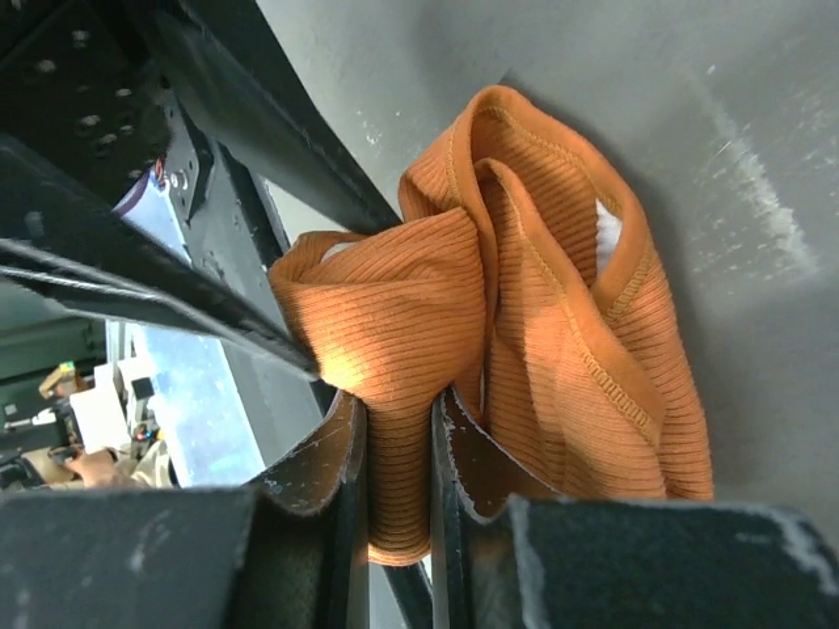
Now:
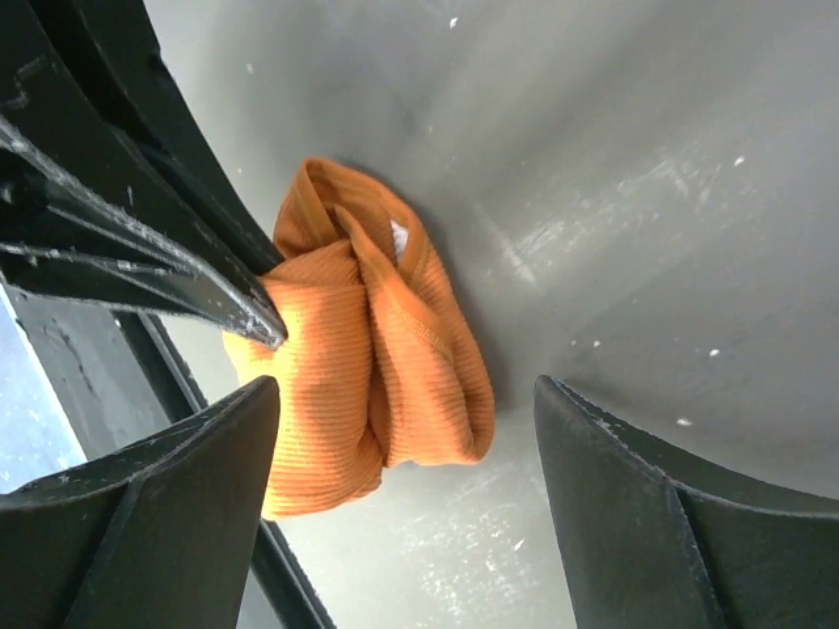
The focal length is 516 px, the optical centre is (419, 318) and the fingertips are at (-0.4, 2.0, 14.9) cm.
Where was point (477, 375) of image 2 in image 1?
[694, 460]
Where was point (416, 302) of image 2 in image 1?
[612, 346]
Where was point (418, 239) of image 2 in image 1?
[637, 241]
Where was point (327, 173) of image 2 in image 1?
[506, 113]
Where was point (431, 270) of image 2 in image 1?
[649, 296]
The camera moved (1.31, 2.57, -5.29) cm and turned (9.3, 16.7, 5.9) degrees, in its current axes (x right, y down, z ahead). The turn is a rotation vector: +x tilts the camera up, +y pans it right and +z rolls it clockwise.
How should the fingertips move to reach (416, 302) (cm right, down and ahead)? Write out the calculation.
Same point in image 1: (612, 346)
Lens distortion: small
With the camera's turn undone = (612, 346) rotated by (-9.3, -16.7, -5.9) degrees = (461, 416)
Disparity in y = 416 − 302 = 114 px
Pixels from centre = 416 − 318 = 98 px
Depth = (focal length × move down − pixels from centre × move ahead) ÷ disparity = (516 × 2.57 − 98 × (-5.29)) ÷ 114 = (1326.12 − (-518.42)) ÷ 114 = 1844.54 ÷ 114 = 16.2 cm
Right of the camera = (x − centre x) × depth ÷ focal length = (416 − 419) × 16.2 ÷ 516 = -0.1 cm
Down from the camera = (y − centre y) × depth ÷ focal length = (302 − 318) × 16.2 ÷ 516 = -0.5 cm
Offset = (right, down, depth) − fingertips = (-0.1, -0.5, 16.2) − (-0.4, 2.0, 14.9) = (0.3, -2.5, 1.3) cm
Would the fingertips close on that exact spot? no
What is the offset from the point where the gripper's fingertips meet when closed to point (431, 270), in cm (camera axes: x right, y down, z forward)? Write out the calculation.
Same point in image 1: (649, 296)
Lens distortion: small
With the camera's turn undone = (649, 296) rotated by (-9.3, -16.7, -5.9) degrees = (487, 364)
Disparity in y = 364 − 270 = 94 px
Pixels from centre = 364 − 318 = 46 px
Depth = (focal length × move down − pixels from centre × move ahead) ÷ disparity = (516 × 2.57 − 46 × (-5.29)) ÷ 94 = (1326.12 − (-243.34)) ÷ 94 = 1569.46 ÷ 94 = 16.7 cm
Right of the camera = (x − centre x) × depth ÷ focal length = (431 − 419) × 16.7 ÷ 516 = 0.4 cm
Down from the camera = (y − centre y) × depth ÷ focal length = (270 − 318) × 16.7 ÷ 516 = -1.6 cm
Offset = (right, down, depth) − fingertips = (0.4, -1.6, 16.7) − (-0.4, 2.0, 14.9) = (0.8, -3.6, 1.8) cm
Would the fingertips close on that exact spot? no
